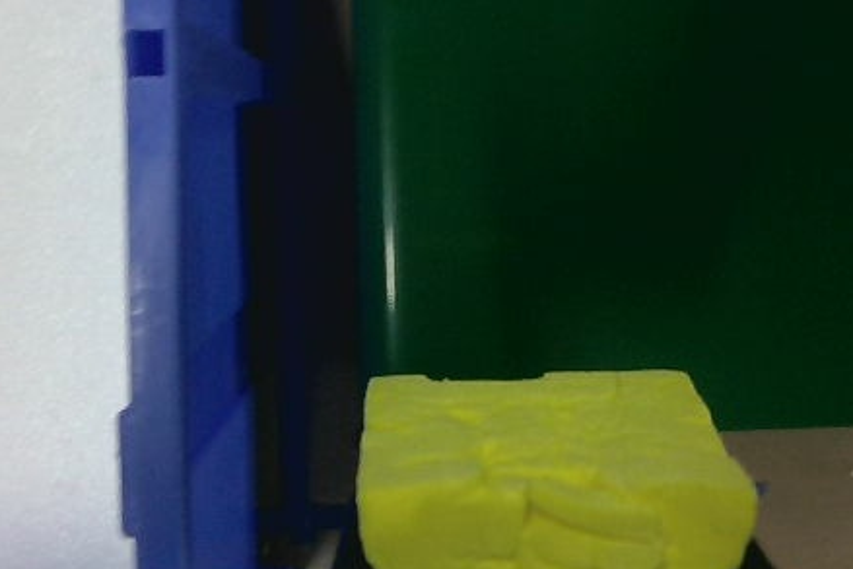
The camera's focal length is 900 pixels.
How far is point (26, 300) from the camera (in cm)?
31.0
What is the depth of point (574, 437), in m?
0.14
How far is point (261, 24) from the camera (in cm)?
32.7
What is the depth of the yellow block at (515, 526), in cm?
13.0
